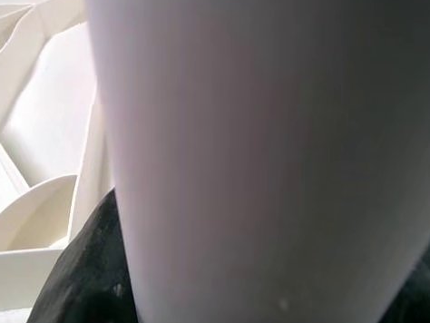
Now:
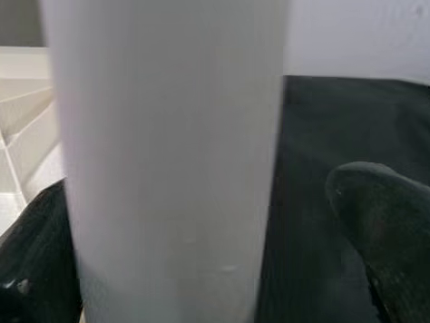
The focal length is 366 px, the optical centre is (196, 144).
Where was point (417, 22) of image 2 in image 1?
out of view
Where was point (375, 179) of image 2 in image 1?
on the gripper
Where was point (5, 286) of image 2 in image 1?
on the gripper
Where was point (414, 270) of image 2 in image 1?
out of view
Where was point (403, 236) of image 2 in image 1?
out of view
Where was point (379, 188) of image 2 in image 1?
on the gripper
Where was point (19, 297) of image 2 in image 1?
on the gripper
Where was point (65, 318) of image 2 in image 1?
on the gripper
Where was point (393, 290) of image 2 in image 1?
on the gripper
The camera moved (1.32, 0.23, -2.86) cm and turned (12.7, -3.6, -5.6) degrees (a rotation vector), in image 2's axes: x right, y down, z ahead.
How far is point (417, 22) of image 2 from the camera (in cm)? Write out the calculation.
Same point in image 1: out of view, so can't triangulate
Depth by eye ~ 46.7 cm
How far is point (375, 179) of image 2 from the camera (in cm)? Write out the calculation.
Same point in image 1: it moves with the camera, so can't triangulate
Depth by eye ~ 8.0 cm
